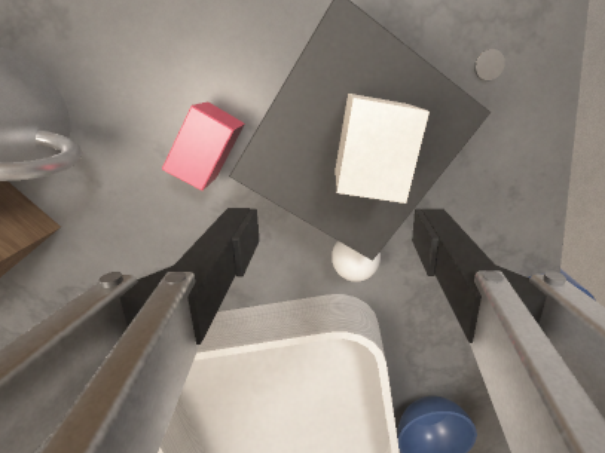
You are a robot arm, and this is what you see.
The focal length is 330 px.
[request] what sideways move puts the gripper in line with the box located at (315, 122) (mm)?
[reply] Left 12 mm.
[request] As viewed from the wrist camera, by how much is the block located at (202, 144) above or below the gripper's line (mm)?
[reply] Up 11 mm.
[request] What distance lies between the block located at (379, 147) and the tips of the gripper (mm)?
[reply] About 49 mm.
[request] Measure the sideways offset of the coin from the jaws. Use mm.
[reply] Right 112 mm.
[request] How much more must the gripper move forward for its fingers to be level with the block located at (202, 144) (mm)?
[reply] About 105 mm.
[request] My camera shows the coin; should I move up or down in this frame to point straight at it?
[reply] Up.
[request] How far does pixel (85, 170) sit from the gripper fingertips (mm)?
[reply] About 239 mm.
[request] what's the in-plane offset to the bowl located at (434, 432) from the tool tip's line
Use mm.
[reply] Right 106 mm, down 316 mm.
